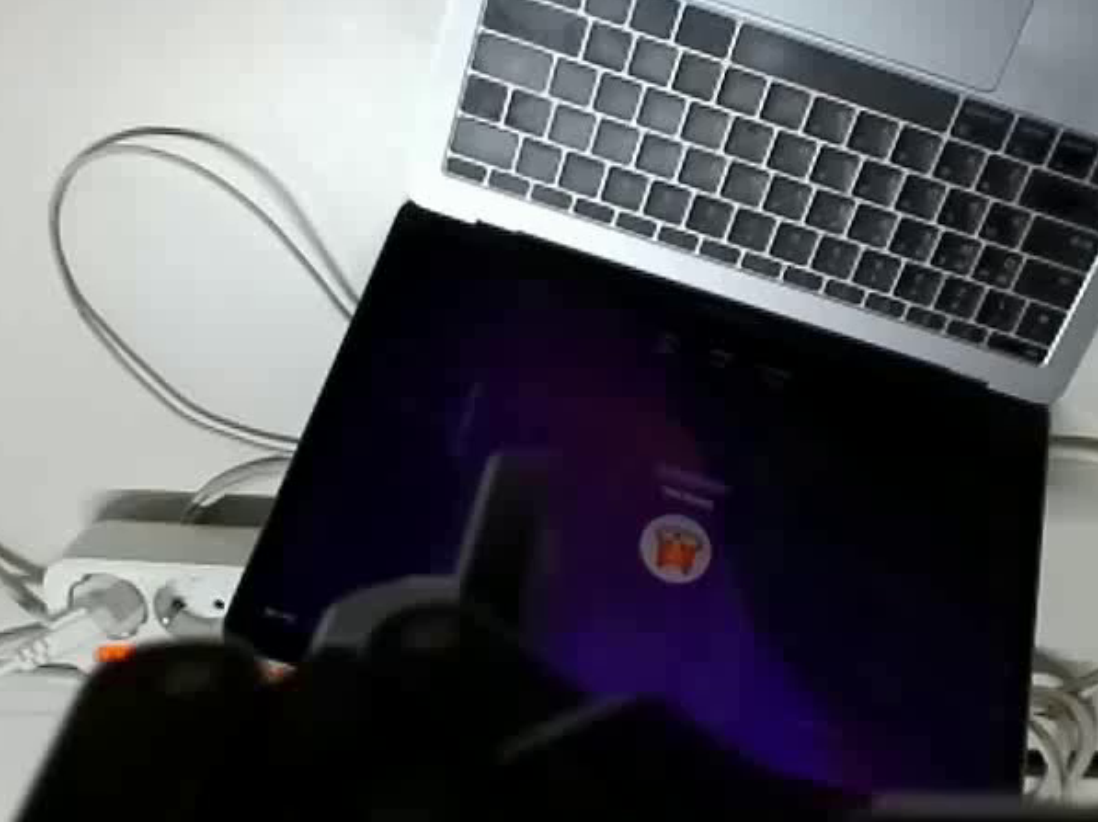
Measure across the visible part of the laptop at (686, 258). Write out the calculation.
Physical size ≈ 29.5 cm
Endpoints: (421, 173), (1065, 381)
Apparent size = sqrt((1065 - 421)^2 + (381 - 173)^2) = 677 px
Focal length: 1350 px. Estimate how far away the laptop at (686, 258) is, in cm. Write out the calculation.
Depth = focal length * physical size / apparent size = 1350 * 29.5 / 677 = 58.8 cm
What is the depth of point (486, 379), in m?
0.549
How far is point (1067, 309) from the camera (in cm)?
58.1
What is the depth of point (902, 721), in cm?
51.6
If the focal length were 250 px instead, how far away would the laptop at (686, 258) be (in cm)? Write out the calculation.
Depth = focal length * physical size / apparent size = 250 * 29.5 / 677 = 10.9 cm
